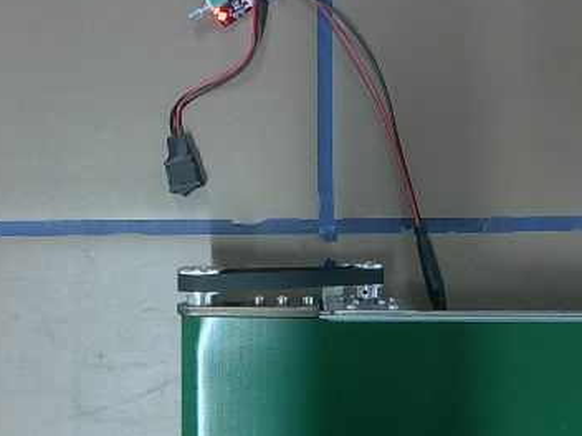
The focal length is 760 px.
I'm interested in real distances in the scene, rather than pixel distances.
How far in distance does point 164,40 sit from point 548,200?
275 mm

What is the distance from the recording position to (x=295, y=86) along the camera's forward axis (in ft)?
1.66

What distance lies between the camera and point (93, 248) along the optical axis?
1.684 feet

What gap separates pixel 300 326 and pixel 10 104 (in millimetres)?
247

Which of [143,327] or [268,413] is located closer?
[268,413]

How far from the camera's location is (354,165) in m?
0.51

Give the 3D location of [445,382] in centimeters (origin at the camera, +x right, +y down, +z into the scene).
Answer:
(8.8, 9.4, 43.7)

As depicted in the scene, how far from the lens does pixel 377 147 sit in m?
0.51

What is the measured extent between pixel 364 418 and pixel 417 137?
0.19m

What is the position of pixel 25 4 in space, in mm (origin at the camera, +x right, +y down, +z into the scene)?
(-176, -142, 506)

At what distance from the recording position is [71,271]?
514mm

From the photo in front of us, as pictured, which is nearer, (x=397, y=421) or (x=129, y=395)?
(x=397, y=421)

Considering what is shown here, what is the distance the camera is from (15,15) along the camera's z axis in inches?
19.93

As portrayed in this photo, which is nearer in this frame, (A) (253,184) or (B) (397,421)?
(B) (397,421)

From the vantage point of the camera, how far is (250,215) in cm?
51.1

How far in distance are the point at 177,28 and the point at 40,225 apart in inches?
6.32

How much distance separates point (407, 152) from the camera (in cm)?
50.8

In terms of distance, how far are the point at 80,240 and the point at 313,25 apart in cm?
21.1

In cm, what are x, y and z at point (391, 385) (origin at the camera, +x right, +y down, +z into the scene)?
(5.7, 9.6, 43.7)

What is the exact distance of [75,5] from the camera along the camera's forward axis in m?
0.51

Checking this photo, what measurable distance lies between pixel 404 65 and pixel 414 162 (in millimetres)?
65
